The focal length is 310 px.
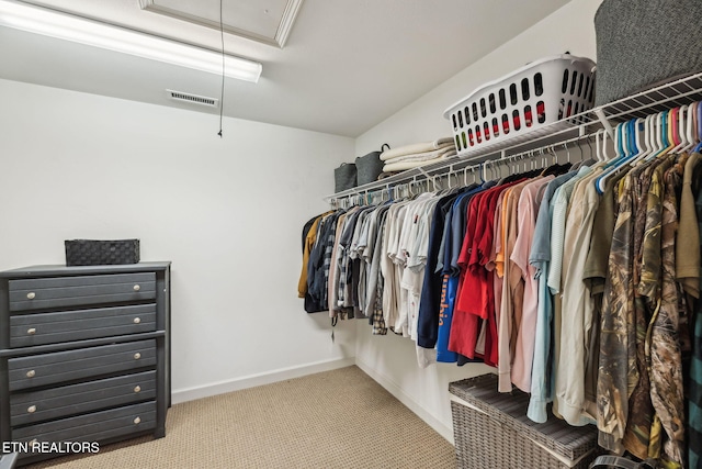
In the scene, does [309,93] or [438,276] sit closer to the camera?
[438,276]

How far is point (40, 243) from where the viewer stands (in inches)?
83.0

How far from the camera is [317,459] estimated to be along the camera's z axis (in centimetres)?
179

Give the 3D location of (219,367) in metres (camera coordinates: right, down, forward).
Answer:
(-1.11, 1.12, 2.60)

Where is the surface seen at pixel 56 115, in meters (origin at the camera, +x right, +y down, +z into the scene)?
(-2.06, -0.83, 2.15)

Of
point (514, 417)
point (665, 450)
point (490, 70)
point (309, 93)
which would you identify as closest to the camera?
point (665, 450)

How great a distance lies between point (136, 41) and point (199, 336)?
6.80ft

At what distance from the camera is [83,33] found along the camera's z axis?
1.48m

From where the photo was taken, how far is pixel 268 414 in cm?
227

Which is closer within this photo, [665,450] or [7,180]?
[665,450]

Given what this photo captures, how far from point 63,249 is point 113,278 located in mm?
631

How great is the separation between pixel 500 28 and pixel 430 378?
2.13 metres

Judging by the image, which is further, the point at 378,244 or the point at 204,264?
the point at 204,264

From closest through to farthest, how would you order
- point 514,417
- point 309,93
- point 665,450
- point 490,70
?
point 665,450 → point 514,417 → point 490,70 → point 309,93

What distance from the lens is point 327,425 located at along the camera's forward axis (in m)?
2.12

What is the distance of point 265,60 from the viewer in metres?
1.82

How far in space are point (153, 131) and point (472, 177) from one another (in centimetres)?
239

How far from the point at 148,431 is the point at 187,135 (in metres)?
2.14

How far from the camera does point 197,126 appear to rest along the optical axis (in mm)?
2541

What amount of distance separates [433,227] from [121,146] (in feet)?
7.83

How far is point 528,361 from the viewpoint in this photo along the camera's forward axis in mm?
996

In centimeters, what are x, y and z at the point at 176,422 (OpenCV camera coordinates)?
(-124, 133, 218)

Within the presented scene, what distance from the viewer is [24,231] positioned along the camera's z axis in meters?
2.07
